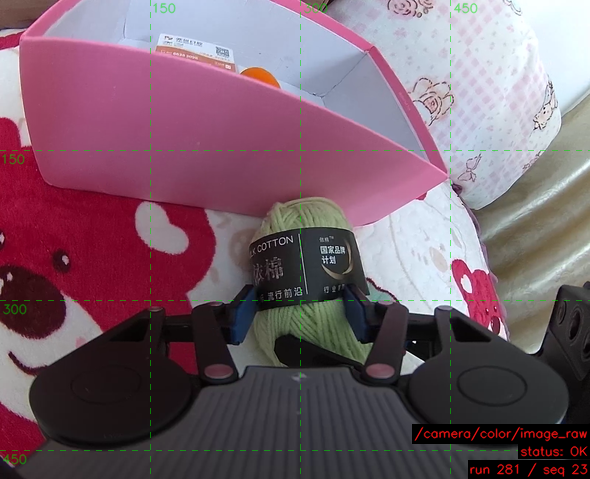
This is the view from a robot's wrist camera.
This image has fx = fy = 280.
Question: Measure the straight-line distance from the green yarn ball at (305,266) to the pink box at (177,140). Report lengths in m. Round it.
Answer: It comes to 0.09 m.

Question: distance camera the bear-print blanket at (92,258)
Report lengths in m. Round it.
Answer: 0.13 m from the camera.

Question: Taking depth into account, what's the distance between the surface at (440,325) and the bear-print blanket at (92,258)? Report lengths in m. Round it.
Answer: approx 0.18 m

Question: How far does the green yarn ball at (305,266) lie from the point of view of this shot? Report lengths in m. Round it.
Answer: 0.14 m, roughly.

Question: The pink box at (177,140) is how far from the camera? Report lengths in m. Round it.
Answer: Roughly 0.12 m from the viewpoint.

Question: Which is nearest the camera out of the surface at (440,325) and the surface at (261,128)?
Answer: the surface at (440,325)

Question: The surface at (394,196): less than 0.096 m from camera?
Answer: No.

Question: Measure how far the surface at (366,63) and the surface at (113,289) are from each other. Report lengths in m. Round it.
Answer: That's roughly 0.34 m.

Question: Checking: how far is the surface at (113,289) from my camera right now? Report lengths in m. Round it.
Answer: It's about 0.13 m away.

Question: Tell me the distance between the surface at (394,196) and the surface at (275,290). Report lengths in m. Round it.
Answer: Looks like 0.13 m.

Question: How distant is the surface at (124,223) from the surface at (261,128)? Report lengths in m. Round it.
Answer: The distance is about 0.11 m.

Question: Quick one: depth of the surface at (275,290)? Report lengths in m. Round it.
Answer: Estimated at 0.14 m.

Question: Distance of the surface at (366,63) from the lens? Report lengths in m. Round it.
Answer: Close to 0.29 m.

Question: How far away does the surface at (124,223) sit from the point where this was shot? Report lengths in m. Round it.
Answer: It's about 0.15 m away.

